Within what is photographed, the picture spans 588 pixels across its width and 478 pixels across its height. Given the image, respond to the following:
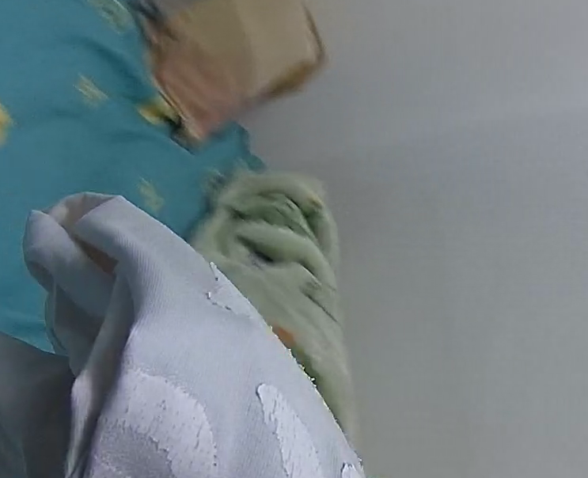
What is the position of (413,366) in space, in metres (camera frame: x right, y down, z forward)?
(0.208, 0.219, 1.001)

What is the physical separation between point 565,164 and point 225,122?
75.5 cm

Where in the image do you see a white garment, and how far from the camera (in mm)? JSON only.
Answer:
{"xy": [187, 405], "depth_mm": 106}

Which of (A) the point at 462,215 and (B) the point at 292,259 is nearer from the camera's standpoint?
(B) the point at 292,259

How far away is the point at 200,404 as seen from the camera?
0.107 meters

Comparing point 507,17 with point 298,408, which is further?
point 507,17

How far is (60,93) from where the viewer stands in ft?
2.290

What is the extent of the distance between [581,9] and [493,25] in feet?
0.745

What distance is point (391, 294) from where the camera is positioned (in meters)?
1.134

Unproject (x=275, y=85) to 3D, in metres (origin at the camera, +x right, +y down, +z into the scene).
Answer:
(-0.043, -0.334, 1.253)

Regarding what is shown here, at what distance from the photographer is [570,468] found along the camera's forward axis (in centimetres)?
76.7

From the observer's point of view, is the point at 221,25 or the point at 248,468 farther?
the point at 221,25

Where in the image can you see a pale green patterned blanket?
(282, 255)

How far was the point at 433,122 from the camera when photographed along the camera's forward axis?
142.8 centimetres

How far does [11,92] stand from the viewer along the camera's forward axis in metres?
0.606

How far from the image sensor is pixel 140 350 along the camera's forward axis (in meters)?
0.108

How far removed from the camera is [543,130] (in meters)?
1.359

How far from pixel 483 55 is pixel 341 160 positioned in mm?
444

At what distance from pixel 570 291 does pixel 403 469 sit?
1.495 ft
